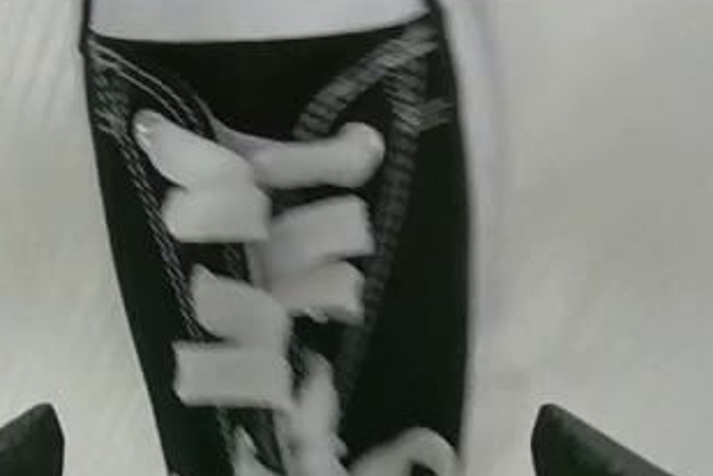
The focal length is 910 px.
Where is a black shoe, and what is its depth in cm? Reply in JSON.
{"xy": [275, 61], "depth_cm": 17.8}
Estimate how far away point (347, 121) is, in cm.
18.2
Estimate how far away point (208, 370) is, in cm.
18.3
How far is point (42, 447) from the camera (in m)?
0.138
